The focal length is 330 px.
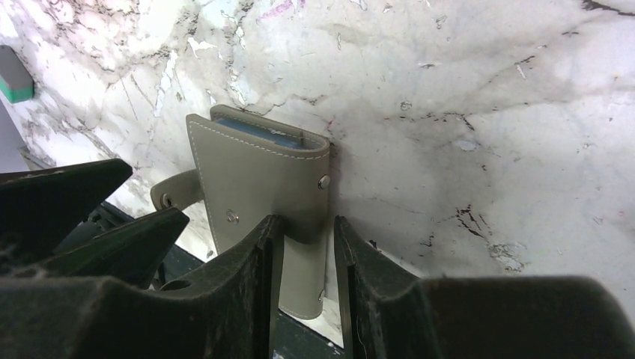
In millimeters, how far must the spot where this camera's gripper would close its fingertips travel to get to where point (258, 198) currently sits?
26

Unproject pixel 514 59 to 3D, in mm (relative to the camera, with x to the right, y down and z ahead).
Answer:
(52, -33, 86)

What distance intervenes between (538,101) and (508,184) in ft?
0.087

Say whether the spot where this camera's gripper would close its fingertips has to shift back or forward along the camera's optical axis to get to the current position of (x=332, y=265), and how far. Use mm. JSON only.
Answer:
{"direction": "forward", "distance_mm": 22}

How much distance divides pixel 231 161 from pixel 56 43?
22.4 cm

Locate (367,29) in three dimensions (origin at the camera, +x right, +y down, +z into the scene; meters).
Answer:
(0.016, -0.050, 0.105)

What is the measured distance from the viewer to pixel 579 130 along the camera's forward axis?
0.276 ft

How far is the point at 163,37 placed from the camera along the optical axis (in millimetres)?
170

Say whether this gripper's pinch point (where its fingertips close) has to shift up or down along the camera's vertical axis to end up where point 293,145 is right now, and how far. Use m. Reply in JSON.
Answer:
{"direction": "up", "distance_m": 0.035}

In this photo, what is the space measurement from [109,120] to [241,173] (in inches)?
7.08

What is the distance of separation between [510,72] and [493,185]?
0.035 metres

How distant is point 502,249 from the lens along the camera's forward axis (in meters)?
0.111

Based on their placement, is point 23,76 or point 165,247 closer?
point 165,247

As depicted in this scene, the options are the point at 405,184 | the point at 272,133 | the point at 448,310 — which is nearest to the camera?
the point at 448,310

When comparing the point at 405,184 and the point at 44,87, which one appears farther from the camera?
the point at 44,87

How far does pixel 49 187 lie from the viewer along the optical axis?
0.510ft

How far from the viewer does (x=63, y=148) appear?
0.382 meters

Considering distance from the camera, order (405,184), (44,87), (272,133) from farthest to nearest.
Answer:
(44,87), (272,133), (405,184)

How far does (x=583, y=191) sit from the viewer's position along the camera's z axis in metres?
0.090

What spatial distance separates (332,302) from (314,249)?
0.177 ft

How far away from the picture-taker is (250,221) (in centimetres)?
16.6

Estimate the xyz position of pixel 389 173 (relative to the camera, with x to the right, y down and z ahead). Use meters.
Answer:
(0.027, -0.003, 0.125)

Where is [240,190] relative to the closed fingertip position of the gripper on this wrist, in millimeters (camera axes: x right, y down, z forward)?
(-33, -15, 8)

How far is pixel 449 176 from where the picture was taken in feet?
0.364

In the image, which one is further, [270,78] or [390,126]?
[270,78]

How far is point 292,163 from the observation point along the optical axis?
0.129 m

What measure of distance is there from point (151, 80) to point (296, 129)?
0.113 meters
